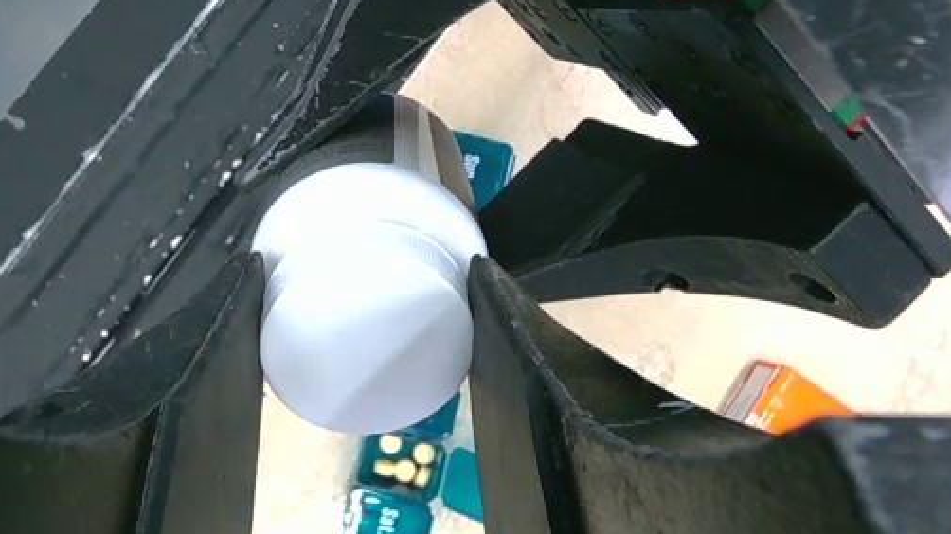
1. Would you say the white bottle is less than 40 millimeters from the gripper's fingertips? Yes or no?
Yes
2. how far from the cap are the gripper tips right now
(Unit: millimetres) No need to be exact.
Measured from the fingertips, the cap is 22 millimeters away.
